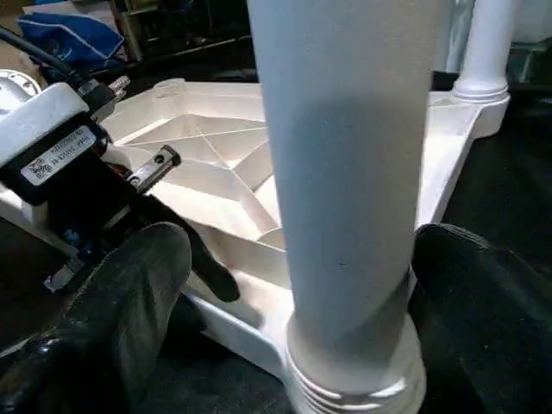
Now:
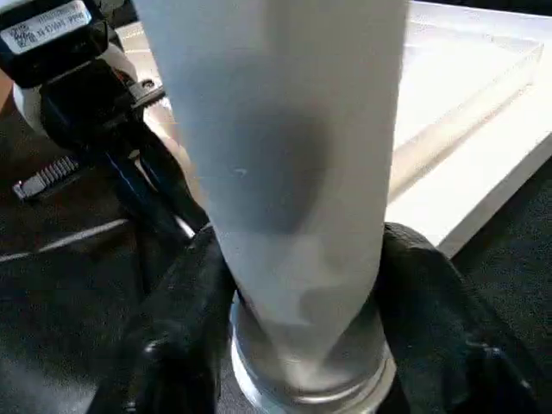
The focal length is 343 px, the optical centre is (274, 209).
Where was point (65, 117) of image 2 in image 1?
[76, 215]
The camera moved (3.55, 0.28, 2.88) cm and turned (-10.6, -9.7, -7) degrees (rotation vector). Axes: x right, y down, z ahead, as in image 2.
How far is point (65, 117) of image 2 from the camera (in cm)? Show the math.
Same point in image 1: (76, 215)
Lens distortion: small
With the camera's turn undone = (76, 215) rotated by (10.6, 9.7, 7) degrees = (149, 133)
Disparity in x = 149 - 65 = 84 px
Pixels from centre = 149 - 274 = -125 px
Depth = (focal length * move right - pixels from centre * move ahead) / disparity = (343 * 3.55 - (-125) * 2.88) / 84 = (1217.65 - (-360)) / 84 = 1577.65 / 84 = 18.8 cm
